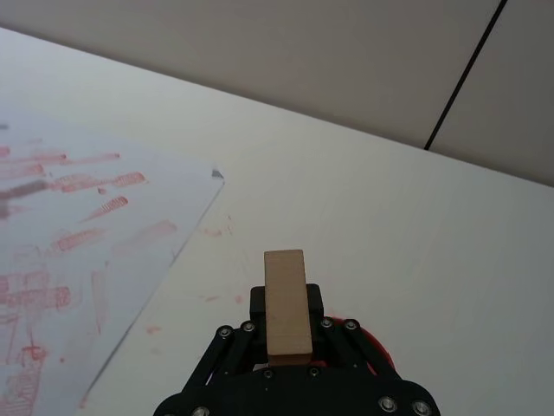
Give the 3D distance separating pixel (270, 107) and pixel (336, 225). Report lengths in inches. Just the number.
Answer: 6.5
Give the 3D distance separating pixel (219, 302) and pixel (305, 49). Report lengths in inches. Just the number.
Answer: 9.7
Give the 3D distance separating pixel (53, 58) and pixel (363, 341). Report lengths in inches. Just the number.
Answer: 17.2
